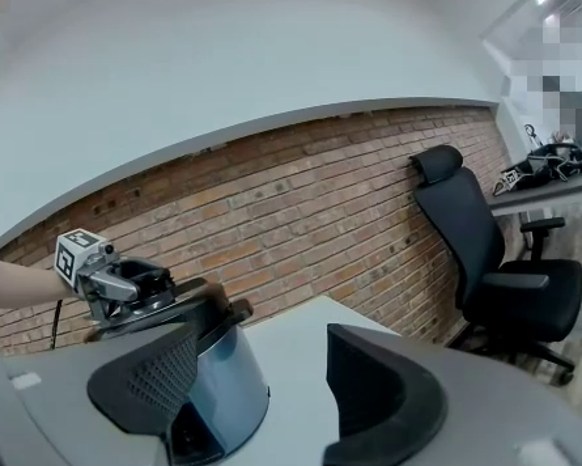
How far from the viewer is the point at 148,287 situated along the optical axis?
0.837ft

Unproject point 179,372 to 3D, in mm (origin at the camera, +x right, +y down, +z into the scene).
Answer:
(-46, 62, 68)

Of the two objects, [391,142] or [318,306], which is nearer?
[318,306]

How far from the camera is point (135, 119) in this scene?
501 mm

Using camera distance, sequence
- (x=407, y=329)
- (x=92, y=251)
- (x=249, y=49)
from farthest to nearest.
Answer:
(x=407, y=329) > (x=249, y=49) > (x=92, y=251)

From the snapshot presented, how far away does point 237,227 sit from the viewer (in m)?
0.700

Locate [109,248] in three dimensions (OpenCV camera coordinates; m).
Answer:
(-0.326, 0.029, 0.267)

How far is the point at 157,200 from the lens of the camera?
0.628 m

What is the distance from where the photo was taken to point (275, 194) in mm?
748

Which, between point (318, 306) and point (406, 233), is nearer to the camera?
point (318, 306)

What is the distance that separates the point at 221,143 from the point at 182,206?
279mm

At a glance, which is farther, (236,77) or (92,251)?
(236,77)

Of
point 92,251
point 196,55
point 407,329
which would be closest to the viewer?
point 92,251

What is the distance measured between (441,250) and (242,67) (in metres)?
1.269

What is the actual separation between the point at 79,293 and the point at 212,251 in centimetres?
46.8

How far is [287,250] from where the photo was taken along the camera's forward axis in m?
0.740

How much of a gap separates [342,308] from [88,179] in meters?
0.943

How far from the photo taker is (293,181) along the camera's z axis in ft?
2.532

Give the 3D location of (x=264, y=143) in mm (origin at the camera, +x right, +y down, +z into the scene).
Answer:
(-99, -365, 756)

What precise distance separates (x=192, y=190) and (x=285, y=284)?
1.633 feet

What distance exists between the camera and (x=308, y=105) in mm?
671

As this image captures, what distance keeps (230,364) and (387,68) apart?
1332 millimetres

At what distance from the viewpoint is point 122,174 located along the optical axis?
532 mm
